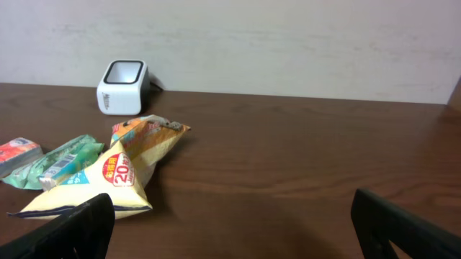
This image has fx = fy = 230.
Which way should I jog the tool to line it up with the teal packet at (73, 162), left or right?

left

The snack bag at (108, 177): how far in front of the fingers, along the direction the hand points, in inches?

4.5 inches

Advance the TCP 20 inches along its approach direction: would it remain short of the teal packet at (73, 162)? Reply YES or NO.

NO

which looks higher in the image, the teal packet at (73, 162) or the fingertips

the teal packet at (73, 162)

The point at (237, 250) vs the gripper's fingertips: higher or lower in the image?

lower

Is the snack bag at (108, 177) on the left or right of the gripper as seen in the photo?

left

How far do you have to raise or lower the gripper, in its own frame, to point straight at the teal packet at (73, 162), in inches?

down 3.4 inches

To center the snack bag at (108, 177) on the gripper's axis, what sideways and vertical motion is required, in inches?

left 4.7 inches; down 2.7 inches

